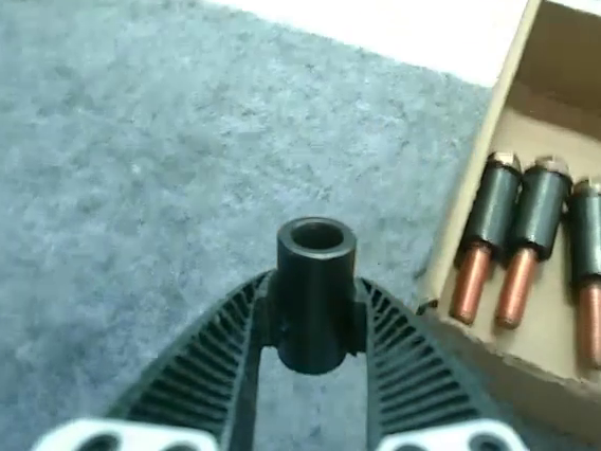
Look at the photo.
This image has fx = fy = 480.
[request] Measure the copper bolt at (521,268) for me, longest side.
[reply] close to 1.3in
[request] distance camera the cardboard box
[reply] Maybe 9.4in.
